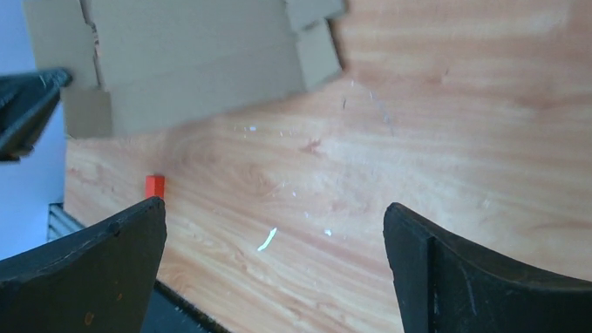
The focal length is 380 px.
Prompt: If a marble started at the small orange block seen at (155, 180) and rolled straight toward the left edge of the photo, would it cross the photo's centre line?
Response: No.

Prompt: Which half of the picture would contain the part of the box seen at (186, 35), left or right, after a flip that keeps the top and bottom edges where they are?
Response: Right.

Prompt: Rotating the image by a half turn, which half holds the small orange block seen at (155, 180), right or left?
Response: Right.

